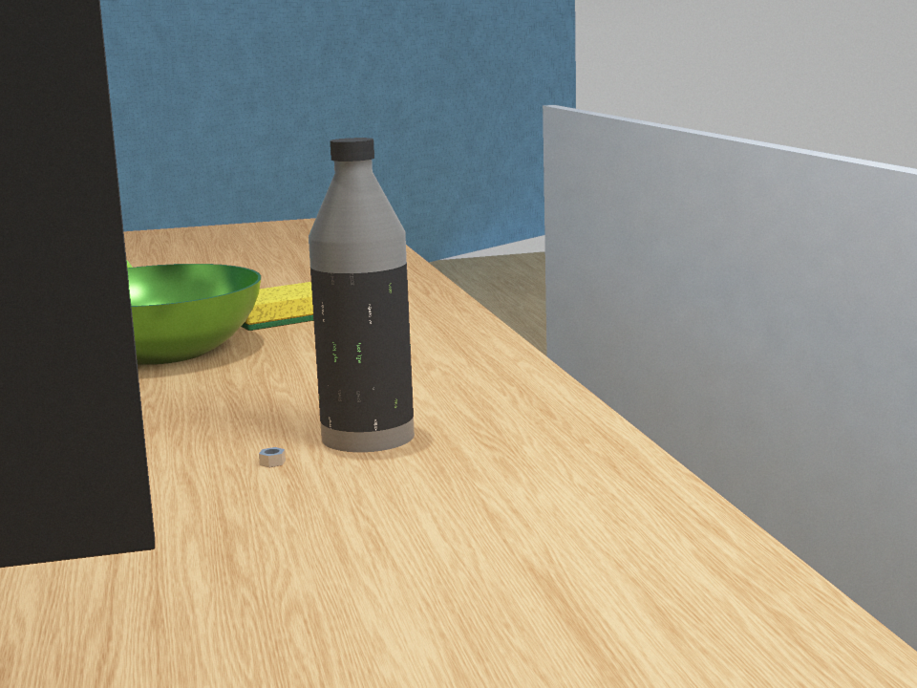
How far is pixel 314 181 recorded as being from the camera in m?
5.102

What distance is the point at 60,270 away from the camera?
491 millimetres

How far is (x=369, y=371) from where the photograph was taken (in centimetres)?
85.9

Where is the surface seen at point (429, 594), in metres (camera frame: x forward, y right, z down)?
(0.653, -0.015, 0.132)

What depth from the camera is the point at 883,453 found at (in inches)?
44.38

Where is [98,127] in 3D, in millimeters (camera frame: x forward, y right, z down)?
(481, -139, -84)

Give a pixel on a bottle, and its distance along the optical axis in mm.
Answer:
[360,309], 847 mm

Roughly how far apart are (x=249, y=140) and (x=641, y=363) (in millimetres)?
3415

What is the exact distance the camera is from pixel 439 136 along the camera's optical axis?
561.2 centimetres

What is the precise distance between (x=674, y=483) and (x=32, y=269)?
0.449 m

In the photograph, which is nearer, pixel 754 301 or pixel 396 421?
pixel 396 421

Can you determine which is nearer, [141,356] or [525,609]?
[525,609]

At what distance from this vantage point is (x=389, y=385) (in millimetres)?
867

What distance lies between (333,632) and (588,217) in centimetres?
128.7

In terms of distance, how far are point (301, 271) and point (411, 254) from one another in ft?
0.525

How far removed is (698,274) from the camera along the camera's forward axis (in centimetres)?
147.8

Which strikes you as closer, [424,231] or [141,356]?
[141,356]

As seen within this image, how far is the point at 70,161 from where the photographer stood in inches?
18.96
